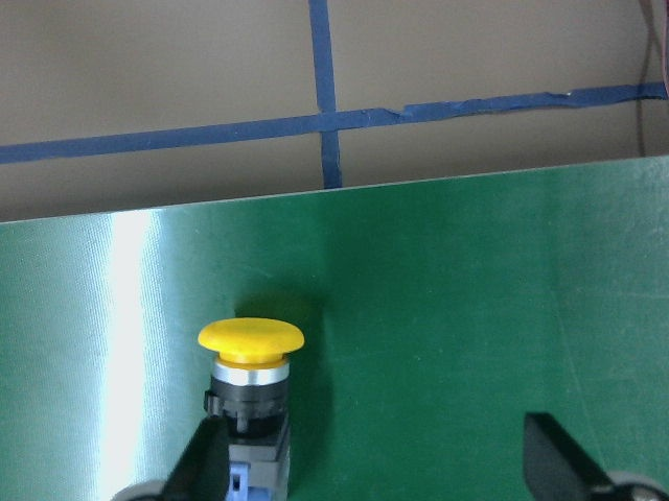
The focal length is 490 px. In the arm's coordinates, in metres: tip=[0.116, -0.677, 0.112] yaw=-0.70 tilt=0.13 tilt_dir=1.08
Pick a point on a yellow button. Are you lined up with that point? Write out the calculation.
Yellow button: at (245, 341)
Going straight down, the gripper lands at: (368, 390)
Gap right in the image ≈ -0.046 m
Gap up in the image ≈ 0.025 m
Image right, in the arm's axes = (cos(yaw), sin(yaw)) = (cos(-0.70), sin(-0.70)) = (0.765, -0.644)
Image up, in the arm's axes = (-sin(yaw), cos(yaw)) = (0.644, 0.765)
Move = gap right × image right + gap up × image up = -0.046 × (0.765, -0.644) + 0.025 × (0.644, 0.765) = (-0.019, 0.049) m
New position = tip + move = (0.116, -0.677) + (-0.019, 0.049) = (0.097, -0.628) m
Distance to move = √((-0.019)² + 0.049²) = 0.053 m
Lined up (within 0.02 m)? 0.053 ≥ 0.02, so no
